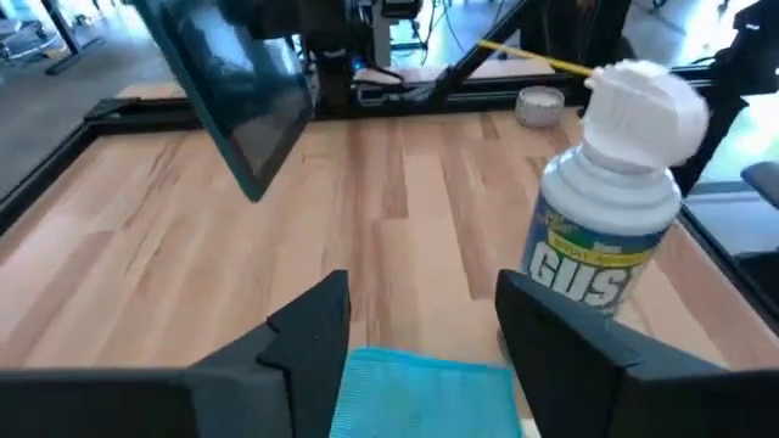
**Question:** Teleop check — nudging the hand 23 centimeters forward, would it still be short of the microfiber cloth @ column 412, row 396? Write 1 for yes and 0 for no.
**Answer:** 0

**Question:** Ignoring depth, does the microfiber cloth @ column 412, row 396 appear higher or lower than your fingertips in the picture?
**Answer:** lower

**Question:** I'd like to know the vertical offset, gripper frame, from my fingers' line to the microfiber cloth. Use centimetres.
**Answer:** 15.0 down

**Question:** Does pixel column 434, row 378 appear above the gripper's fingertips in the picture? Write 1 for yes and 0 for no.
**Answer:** 0

